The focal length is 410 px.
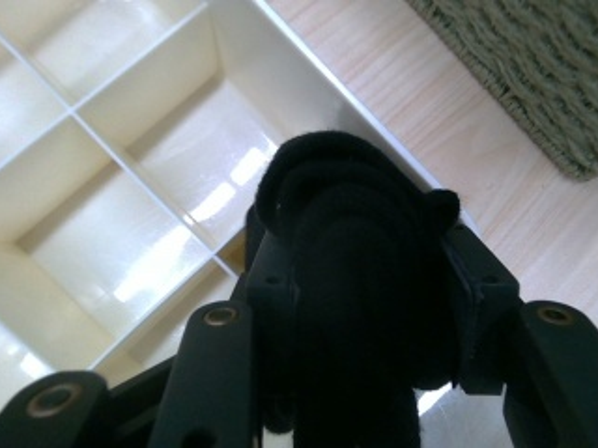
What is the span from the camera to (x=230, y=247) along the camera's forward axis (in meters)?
0.135

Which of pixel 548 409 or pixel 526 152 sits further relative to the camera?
pixel 526 152

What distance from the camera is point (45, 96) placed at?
0.579 ft

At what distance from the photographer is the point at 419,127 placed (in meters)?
0.194

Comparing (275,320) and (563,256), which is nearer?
(275,320)

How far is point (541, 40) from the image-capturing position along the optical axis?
0.156 meters

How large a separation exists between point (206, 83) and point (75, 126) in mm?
62

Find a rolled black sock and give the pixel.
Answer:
(355, 232)

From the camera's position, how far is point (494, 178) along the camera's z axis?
196 millimetres

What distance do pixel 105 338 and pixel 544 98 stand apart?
0.709 feet

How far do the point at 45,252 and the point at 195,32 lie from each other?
0.352ft

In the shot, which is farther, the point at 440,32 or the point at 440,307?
the point at 440,32

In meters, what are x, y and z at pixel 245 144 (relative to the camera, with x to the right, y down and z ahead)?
(-0.023, -0.035, 0.183)

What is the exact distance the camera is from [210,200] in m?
0.180

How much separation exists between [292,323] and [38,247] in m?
0.143

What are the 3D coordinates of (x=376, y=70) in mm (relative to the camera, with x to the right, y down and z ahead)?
(38, -75, 194)

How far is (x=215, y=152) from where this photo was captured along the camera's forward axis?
181 mm

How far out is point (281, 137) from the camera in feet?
0.599
